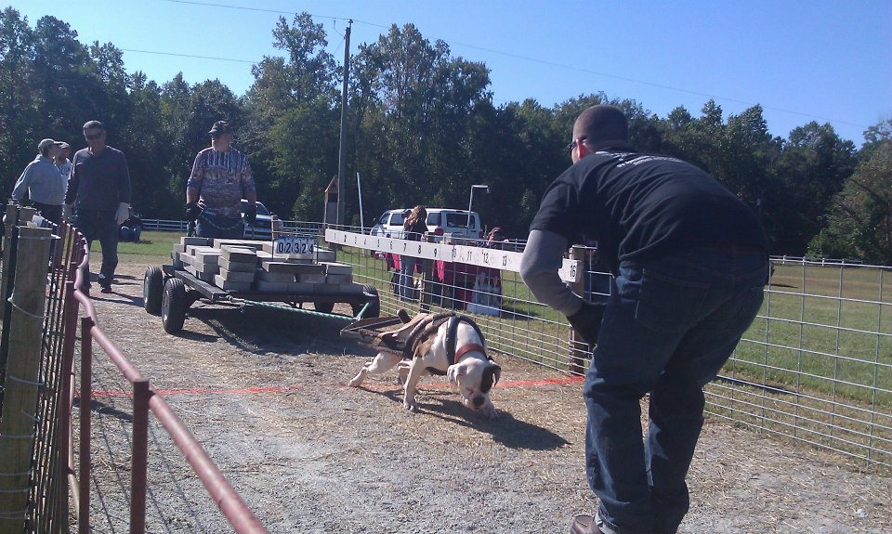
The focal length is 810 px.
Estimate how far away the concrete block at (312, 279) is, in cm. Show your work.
Endpoints: (296, 278), (325, 278)
True span: about 29.2 cm
Apparent span = 325 - 296 = 29 px
Distance from the camera = focal length * true span / apparent span = 810 * 29.2 / 29 = 815.6 cm
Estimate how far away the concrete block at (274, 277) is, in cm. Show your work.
Endpoints: (257, 274), (294, 279)
True span: about 36.4 cm
Apparent span = sqrt((294 - 257)^2 + (279 - 274)^2) = 37 px
Distance from the camera = focal length * true span / apparent span = 810 * 36.4 / 37 = 796.9 cm
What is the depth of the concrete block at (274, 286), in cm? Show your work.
Endpoints: (255, 285), (289, 288)
True span: about 32.8 cm
Apparent span = sqrt((289 - 255)^2 + (288 - 285)^2) = 34 px
Distance from the camera = focal length * true span / apparent span = 810 * 32.8 / 34 = 781.4 cm
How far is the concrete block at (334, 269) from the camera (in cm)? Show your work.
Endpoints: (321, 265), (352, 266)
True span: about 30.6 cm
Apparent span = sqrt((352 - 321)^2 + (266 - 265)^2) = 31 px
Distance from the camera = focal length * true span / apparent span = 810 * 30.6 / 31 = 799.5 cm
